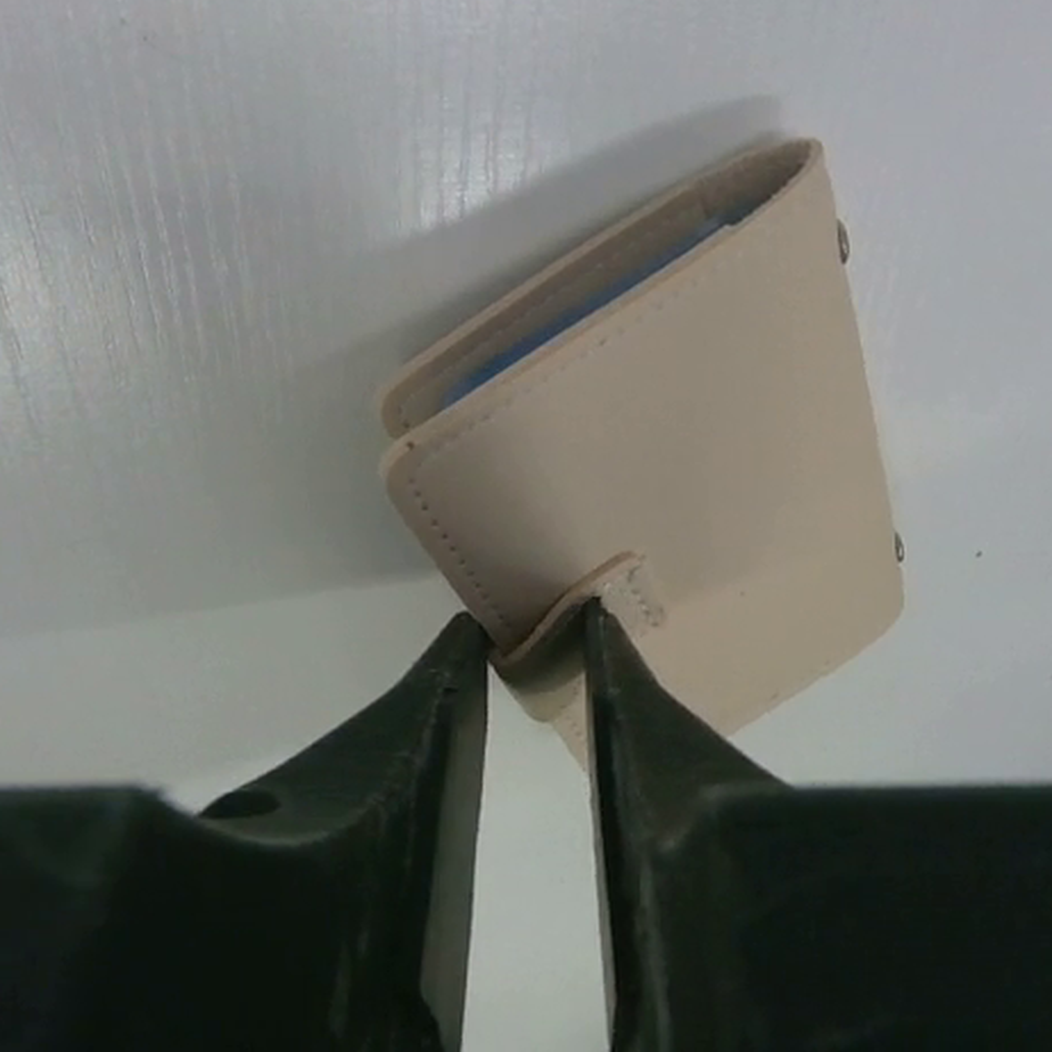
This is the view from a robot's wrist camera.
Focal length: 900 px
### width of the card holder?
about 76mm

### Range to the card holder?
about 136mm

